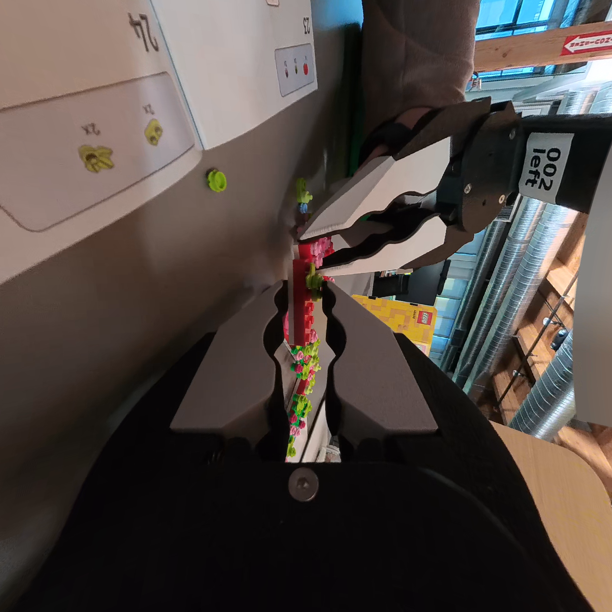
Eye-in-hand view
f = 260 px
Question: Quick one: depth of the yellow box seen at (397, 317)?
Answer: 42.2 cm.

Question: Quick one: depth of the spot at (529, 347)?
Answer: 437.0 cm.

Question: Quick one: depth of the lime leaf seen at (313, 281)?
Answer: 13.3 cm.

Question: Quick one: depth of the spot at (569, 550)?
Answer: 29.6 cm.

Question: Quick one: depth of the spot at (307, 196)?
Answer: 17.9 cm.

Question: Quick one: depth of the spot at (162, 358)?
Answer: 9.2 cm.

